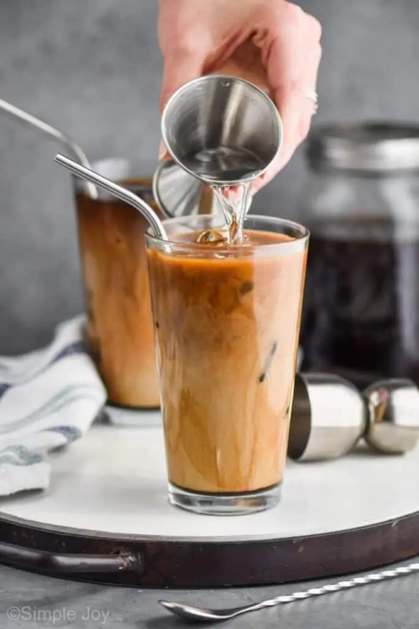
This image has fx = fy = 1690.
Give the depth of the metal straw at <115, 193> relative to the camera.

0.869 meters.

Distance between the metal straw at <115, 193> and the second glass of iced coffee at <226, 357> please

0.101 meters.

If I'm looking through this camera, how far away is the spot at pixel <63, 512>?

0.881 meters.

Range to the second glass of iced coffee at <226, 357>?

0.862 meters.

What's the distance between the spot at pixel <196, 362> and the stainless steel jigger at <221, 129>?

0.130 meters.

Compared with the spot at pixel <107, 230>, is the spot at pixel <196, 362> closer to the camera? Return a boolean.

True

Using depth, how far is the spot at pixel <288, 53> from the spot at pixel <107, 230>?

0.156 meters.

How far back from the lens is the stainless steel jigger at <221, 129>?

0.905 meters.

